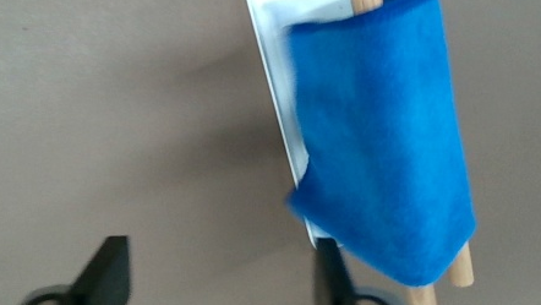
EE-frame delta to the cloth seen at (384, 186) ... 3.2 inches to the right, then 0.3 inches up, then 3.7 inches forward.
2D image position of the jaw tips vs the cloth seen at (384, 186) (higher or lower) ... Lower.
